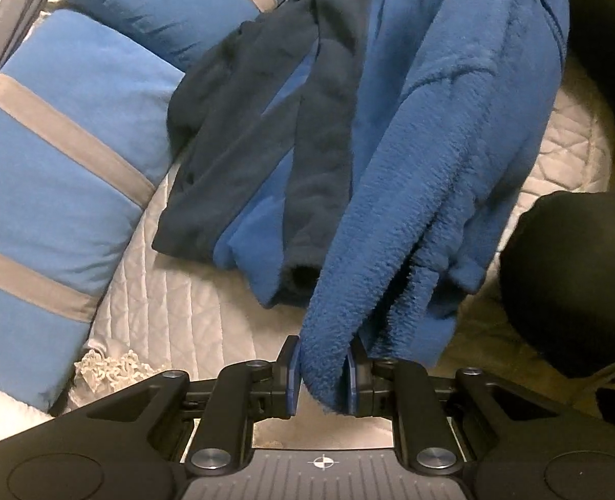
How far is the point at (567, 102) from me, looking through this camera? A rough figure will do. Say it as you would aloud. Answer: Two hundred eighty-five millimetres
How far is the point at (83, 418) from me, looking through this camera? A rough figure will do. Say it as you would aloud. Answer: Sixty-four millimetres
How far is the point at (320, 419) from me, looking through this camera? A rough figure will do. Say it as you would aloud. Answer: Two hundred ninety-seven millimetres
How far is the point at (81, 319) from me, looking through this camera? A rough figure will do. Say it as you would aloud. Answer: Four hundred fifty-eight millimetres
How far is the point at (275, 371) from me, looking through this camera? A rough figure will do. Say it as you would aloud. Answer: One hundred four millimetres
